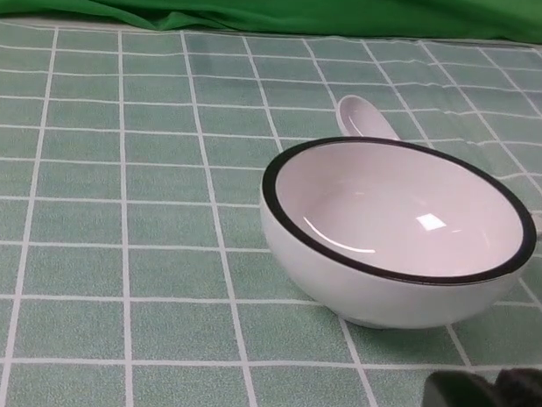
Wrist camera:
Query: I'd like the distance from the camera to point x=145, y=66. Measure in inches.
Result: Roughly 21.9 in from the viewpoint.
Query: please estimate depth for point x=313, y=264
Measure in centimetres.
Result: The depth is 30.9 cm.
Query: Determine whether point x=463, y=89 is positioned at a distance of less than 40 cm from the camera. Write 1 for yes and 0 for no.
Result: 0
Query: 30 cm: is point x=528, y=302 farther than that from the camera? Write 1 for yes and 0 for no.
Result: 1
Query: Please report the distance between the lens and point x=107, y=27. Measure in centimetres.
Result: It's about 60.6 cm away.
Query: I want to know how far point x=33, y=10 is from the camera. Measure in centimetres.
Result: Somewhere near 59.7 cm.
